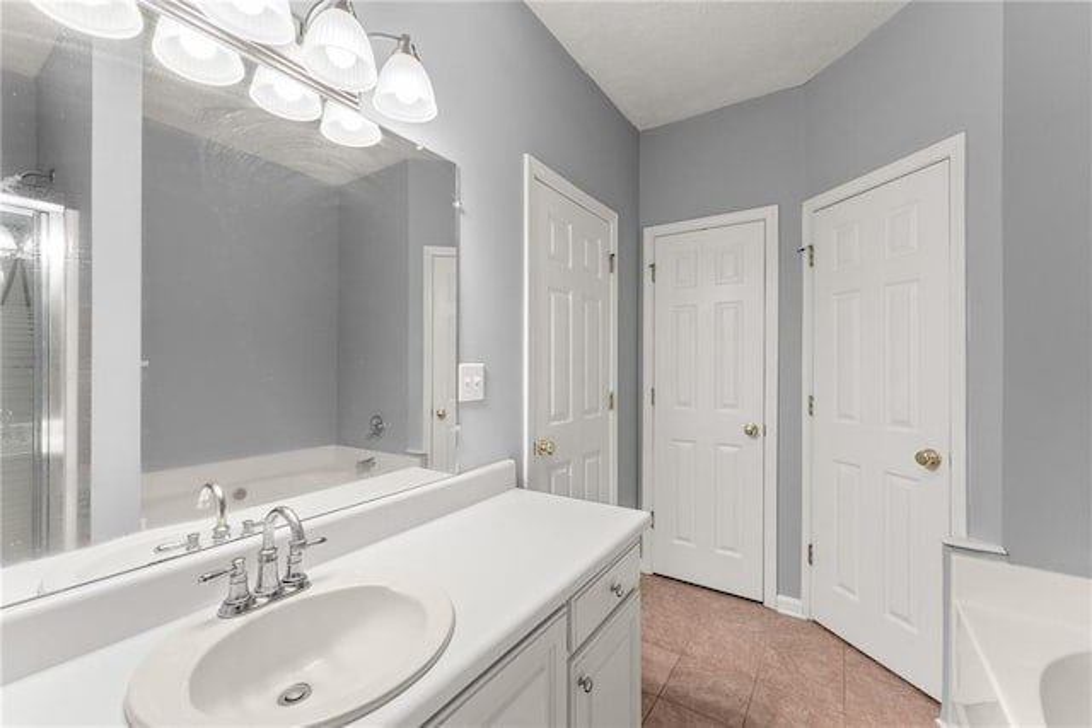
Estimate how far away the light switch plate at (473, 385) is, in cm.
152.1
